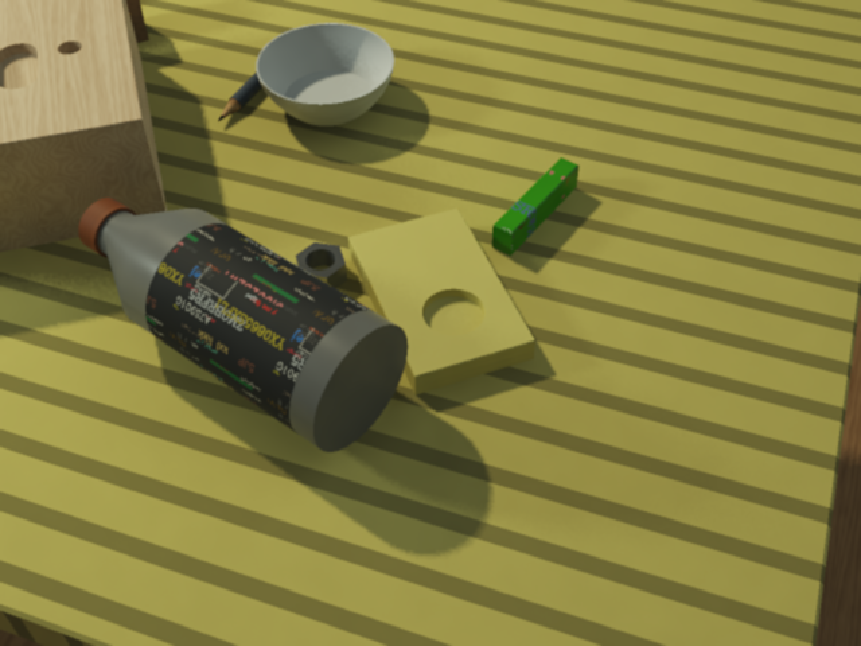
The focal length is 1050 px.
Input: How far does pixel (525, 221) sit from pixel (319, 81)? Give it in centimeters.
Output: 20.3
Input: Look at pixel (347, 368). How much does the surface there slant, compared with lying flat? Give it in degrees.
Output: 90
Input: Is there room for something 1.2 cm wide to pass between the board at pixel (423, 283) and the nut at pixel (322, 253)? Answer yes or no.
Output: no
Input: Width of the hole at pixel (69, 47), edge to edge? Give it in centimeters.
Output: 1.4
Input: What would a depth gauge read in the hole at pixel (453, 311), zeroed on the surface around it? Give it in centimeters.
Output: 0.6
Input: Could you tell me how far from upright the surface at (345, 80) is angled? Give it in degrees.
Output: 90
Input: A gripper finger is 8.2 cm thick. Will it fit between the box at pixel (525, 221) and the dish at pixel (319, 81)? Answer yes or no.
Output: yes
